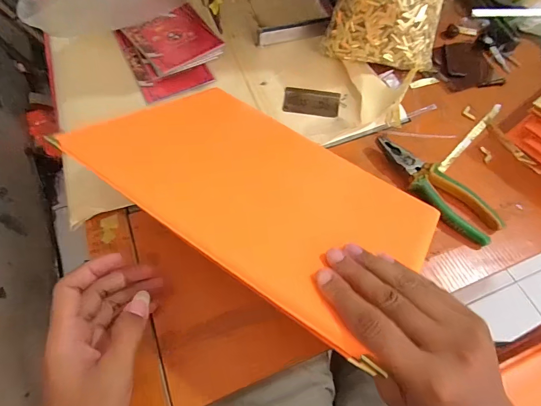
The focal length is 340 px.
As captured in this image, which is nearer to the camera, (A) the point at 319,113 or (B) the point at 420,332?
(B) the point at 420,332

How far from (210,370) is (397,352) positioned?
0.623ft

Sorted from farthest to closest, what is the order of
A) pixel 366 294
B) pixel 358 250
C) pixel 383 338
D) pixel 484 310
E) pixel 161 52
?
pixel 484 310
pixel 161 52
pixel 358 250
pixel 366 294
pixel 383 338

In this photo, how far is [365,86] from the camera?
48.8 centimetres

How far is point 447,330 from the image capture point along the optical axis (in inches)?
8.69

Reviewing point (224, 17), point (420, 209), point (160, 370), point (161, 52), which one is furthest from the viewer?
point (224, 17)

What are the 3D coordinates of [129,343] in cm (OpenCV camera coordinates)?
(-11.3, 11.2, 27.0)

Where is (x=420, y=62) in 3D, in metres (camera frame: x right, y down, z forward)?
(0.223, -0.209, 0.505)

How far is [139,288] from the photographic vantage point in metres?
0.322

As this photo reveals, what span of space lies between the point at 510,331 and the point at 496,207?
1108 millimetres

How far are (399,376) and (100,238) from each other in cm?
33.7

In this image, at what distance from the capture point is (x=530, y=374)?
1.482 feet

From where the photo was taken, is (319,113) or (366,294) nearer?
(366,294)

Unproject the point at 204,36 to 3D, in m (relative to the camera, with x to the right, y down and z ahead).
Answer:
(-0.103, -0.259, 0.527)

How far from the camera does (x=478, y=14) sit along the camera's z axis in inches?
22.52

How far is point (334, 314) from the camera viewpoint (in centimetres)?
23.4

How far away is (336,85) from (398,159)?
0.157m

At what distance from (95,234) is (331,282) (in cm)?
28.8

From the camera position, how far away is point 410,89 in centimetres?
52.0

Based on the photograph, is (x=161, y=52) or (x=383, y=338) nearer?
(x=383, y=338)

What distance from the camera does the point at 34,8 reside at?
0.439 m

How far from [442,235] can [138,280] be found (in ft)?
1.078

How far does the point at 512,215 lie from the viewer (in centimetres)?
41.5
